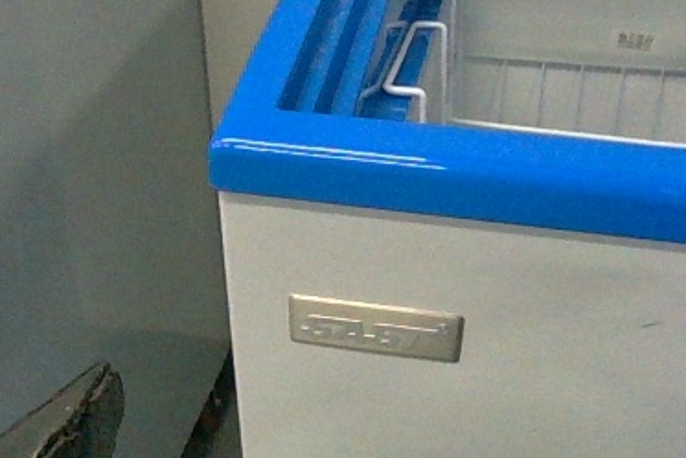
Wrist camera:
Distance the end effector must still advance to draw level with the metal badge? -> 6.6 inches
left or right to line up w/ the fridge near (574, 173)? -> right
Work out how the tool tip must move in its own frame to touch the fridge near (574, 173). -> right 2.8 inches; down 1.5 inches; forward 6.1 inches
